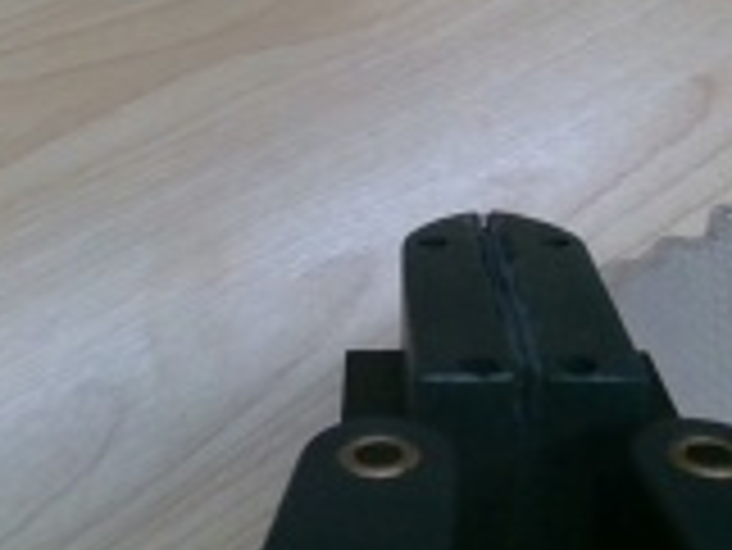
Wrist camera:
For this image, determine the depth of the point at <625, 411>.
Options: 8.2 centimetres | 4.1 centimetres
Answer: 8.2 centimetres
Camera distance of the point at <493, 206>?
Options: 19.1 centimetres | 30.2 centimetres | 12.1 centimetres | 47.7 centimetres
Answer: 19.1 centimetres
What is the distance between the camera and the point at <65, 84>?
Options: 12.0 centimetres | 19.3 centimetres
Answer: 19.3 centimetres
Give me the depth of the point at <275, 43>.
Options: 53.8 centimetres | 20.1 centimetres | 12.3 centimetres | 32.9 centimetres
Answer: 20.1 centimetres
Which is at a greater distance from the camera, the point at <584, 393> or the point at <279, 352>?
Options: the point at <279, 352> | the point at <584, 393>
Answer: the point at <279, 352>
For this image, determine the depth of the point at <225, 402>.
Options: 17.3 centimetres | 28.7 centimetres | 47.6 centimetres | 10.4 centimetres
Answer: 17.3 centimetres
